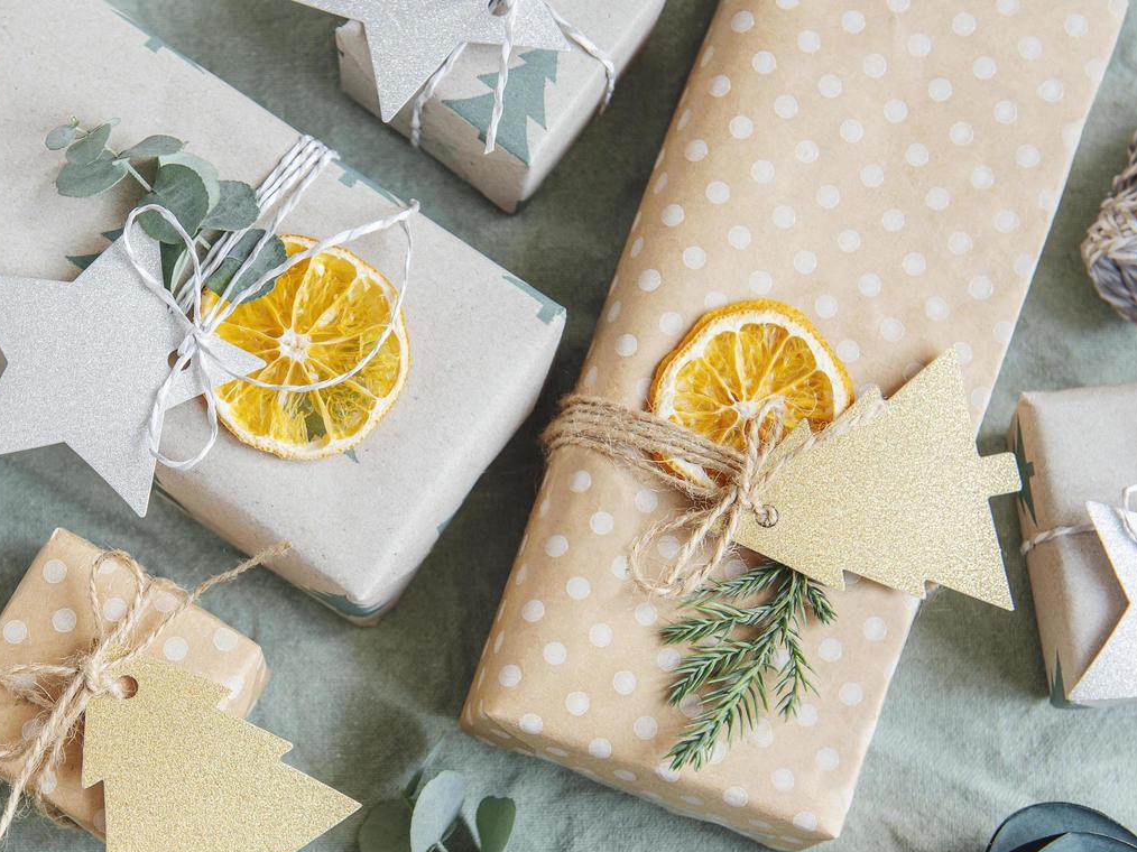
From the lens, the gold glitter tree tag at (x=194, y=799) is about 38 centimeters away.
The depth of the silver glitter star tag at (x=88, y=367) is 37 centimeters.
